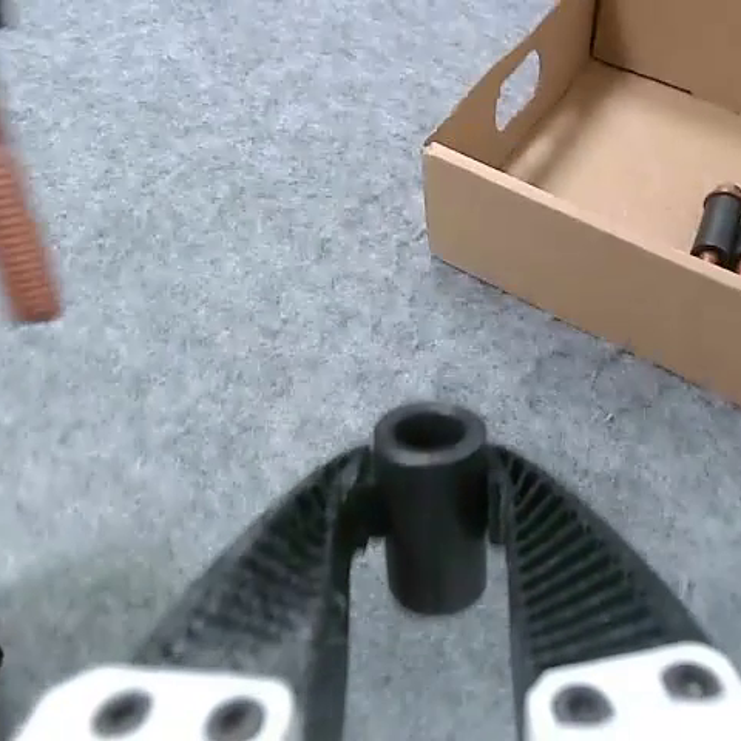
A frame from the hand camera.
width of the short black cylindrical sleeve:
0.019m
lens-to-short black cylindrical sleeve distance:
0.121m
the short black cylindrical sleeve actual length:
0.039m
